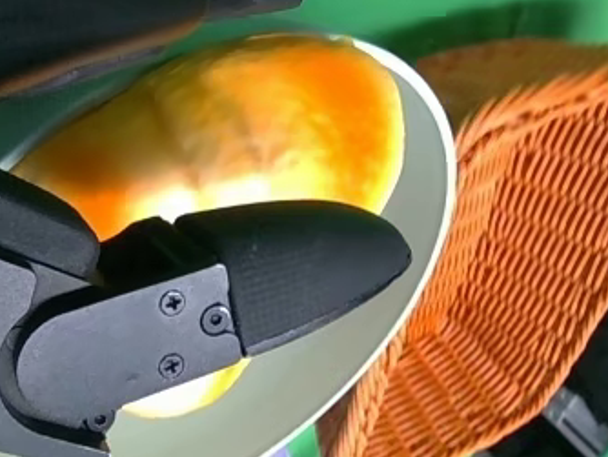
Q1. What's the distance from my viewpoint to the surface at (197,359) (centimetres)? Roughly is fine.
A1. 13

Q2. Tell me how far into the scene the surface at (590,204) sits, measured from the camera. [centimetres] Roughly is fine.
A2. 42

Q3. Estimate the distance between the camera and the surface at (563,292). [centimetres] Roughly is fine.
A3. 46

